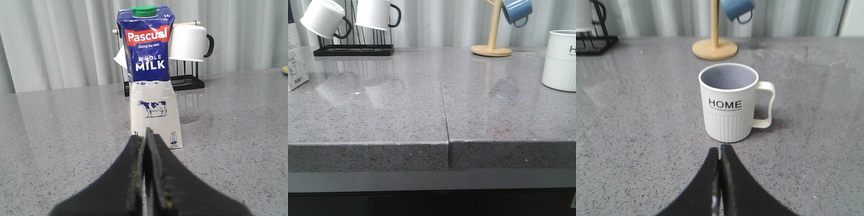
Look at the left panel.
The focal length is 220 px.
tool tip to the milk carton @ 152,76, distance please
Give it in m. ~0.174 m.
